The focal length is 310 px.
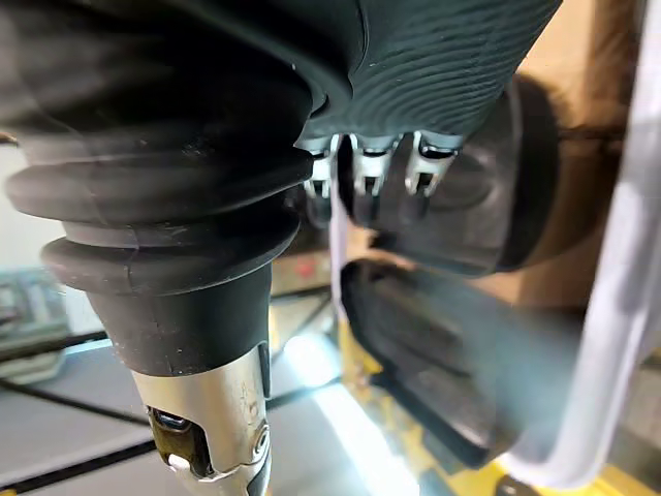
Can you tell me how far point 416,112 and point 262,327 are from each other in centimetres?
7.8

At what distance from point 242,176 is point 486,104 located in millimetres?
85

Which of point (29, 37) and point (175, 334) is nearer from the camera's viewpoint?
point (29, 37)

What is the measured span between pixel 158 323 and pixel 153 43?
0.173 ft

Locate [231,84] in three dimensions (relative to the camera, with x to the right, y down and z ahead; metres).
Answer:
(-0.014, -0.028, 0.050)

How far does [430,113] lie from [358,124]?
0.02 meters

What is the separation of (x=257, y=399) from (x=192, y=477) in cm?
3.0

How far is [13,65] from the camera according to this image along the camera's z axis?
1.56 inches

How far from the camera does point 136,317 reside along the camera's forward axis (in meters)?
0.07

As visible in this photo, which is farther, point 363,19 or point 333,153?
point 333,153

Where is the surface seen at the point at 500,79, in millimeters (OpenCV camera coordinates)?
(48, -49, 84)

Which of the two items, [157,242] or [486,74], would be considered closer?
[157,242]

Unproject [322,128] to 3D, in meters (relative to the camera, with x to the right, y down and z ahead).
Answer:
(0.000, -0.043, 0.100)

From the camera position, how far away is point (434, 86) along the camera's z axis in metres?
0.08

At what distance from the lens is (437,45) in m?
0.07

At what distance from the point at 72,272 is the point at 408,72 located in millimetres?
84

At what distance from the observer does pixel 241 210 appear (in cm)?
6.3

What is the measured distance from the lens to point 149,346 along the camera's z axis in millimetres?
73

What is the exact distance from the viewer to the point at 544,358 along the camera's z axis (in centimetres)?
23.3

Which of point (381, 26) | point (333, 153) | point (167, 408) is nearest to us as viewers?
point (381, 26)

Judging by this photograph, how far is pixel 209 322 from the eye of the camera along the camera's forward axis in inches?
2.85

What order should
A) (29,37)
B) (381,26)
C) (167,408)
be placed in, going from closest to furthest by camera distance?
(29,37)
(381,26)
(167,408)

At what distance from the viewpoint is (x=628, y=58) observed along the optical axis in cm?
17.3
